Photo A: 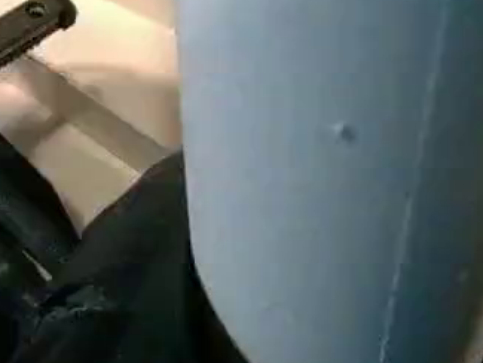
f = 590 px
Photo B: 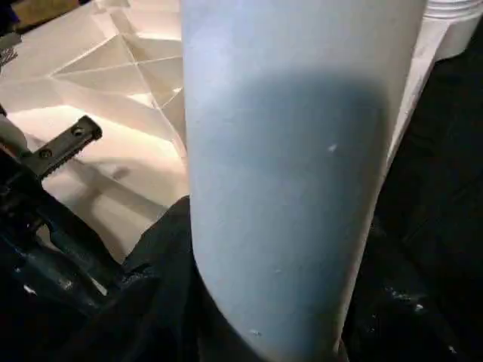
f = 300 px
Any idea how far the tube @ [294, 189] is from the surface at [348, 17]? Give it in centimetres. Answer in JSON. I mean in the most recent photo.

{"answer_cm": 2.6}

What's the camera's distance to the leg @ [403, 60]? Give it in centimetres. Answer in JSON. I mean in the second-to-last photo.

{"answer_cm": 4.6}

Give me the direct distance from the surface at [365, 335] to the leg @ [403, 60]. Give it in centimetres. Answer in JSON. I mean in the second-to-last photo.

{"answer_cm": 3.1}

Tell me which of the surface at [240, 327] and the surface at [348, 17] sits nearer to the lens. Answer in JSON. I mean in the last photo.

{"answer": "surface at [348, 17]"}

